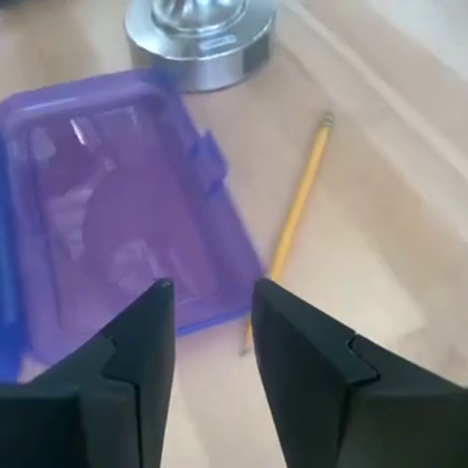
Should the end effector go left or right so it's aligned with the thin wooden pencil at pixel (293, 222)? right
How far forward must the end effector still travel before its fingertips draw level with the thin wooden pencil at pixel (293, 222), in centimeters? Digits only. 15.2
